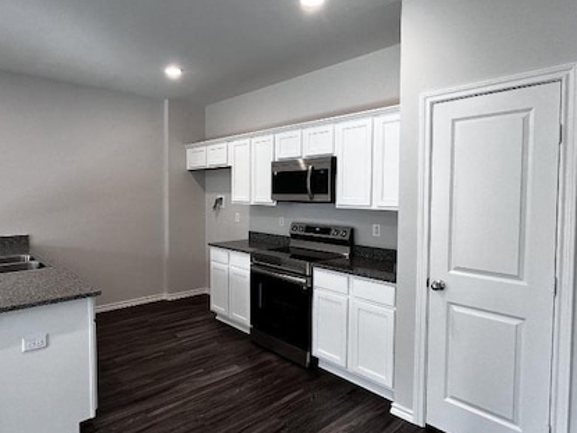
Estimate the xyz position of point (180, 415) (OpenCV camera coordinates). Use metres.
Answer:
(-0.73, 1.32, 2.49)

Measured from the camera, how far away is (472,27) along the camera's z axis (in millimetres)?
2248

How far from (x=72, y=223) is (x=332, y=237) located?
9.58ft

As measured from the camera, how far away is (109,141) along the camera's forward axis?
172 inches

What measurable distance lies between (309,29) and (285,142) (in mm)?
1133

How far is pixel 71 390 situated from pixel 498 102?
9.39ft

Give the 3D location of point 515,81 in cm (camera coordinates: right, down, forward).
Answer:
(116, -70, 209)

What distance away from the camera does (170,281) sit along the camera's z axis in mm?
4990

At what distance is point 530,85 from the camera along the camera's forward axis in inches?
81.2

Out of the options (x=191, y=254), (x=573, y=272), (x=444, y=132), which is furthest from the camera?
(x=191, y=254)

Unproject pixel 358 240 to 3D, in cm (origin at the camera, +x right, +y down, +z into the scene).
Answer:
(62, 21, 363)

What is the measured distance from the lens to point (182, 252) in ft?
16.8

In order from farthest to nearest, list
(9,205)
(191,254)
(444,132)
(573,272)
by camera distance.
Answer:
(191,254), (9,205), (444,132), (573,272)

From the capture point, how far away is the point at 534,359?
2116mm

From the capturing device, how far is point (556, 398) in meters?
2.04

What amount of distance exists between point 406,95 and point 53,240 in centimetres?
381

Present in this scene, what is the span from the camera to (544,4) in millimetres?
2018

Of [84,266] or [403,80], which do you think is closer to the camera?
[403,80]

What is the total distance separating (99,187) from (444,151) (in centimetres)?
375

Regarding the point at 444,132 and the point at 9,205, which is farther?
the point at 9,205

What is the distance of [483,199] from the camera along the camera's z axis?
2.23 meters

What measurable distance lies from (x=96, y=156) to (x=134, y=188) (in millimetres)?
597
